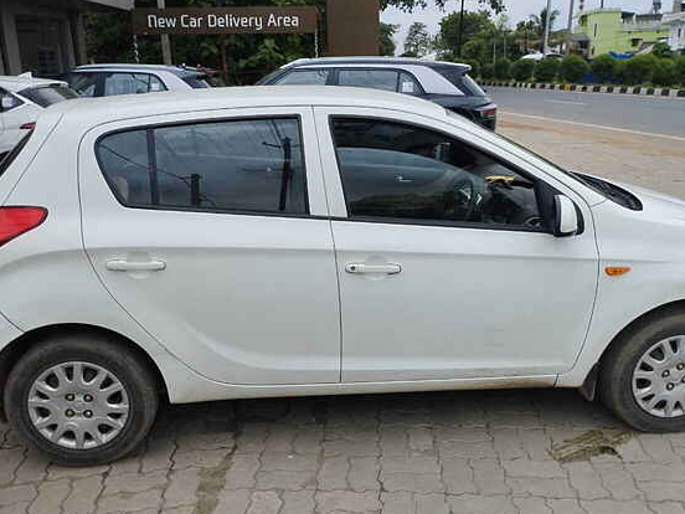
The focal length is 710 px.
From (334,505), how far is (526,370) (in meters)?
1.08

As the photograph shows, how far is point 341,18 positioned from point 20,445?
53.5 feet

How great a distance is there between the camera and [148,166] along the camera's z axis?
3.03 m

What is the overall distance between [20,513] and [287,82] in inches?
329

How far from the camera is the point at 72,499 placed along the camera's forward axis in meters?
2.93

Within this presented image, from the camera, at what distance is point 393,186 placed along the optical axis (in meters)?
3.16

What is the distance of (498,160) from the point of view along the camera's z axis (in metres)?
3.18

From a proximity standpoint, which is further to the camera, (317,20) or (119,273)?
(317,20)

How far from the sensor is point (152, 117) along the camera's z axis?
10.0 feet

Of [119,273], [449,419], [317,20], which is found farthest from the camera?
[317,20]

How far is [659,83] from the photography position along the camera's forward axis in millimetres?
31535

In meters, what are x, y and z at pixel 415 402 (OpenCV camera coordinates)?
(0.38, 0.76, 3.71)

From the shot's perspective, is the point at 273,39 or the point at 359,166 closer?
the point at 359,166

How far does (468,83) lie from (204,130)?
7.99 m

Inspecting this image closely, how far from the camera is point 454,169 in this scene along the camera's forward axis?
3.25 m

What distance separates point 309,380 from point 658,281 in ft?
5.28

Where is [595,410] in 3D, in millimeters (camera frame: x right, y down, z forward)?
(1288, 782, 3621)

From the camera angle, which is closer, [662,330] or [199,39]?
[662,330]

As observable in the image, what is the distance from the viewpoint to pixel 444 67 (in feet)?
34.2

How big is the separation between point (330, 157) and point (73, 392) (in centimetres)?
150

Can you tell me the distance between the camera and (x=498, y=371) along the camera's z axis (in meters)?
3.25

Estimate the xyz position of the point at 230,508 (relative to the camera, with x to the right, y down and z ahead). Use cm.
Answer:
(-46, 102, 287)

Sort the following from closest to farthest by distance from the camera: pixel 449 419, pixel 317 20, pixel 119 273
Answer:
pixel 119 273 < pixel 449 419 < pixel 317 20
